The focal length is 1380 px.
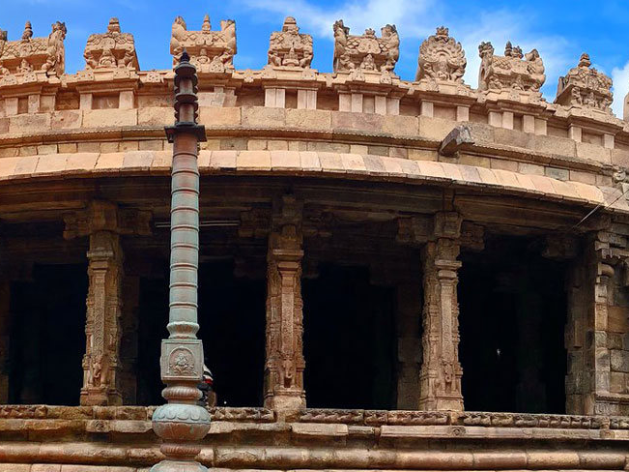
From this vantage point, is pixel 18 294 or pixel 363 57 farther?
pixel 18 294

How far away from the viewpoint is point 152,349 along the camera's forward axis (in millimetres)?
18717

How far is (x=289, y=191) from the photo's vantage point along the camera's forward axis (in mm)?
12726

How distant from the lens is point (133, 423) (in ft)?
39.0

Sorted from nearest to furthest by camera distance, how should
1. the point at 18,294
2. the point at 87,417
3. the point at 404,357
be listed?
the point at 87,417 < the point at 404,357 < the point at 18,294

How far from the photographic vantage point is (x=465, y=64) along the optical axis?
1422 centimetres

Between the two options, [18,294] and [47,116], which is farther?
[18,294]

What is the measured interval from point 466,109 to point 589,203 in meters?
1.57

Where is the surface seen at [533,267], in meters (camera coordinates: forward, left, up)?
(16.74, -2.58, -0.37)

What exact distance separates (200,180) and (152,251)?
3.22 metres

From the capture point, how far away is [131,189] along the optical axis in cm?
1267

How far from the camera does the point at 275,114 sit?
43.6 ft

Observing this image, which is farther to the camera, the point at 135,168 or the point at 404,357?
the point at 404,357

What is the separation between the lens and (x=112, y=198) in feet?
42.0

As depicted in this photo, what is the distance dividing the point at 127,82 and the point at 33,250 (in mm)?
3138

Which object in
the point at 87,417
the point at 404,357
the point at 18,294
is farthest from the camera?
the point at 18,294

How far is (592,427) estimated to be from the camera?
13496 millimetres

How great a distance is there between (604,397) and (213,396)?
12.6 ft

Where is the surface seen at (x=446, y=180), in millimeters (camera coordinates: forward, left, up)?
(12519, -1170, 496)

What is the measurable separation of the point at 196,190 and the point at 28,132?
376 cm

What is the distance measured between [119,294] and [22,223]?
88.7 inches

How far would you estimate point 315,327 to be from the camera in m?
20.4

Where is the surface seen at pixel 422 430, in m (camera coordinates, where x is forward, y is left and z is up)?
(12.42, -0.95, -1.73)
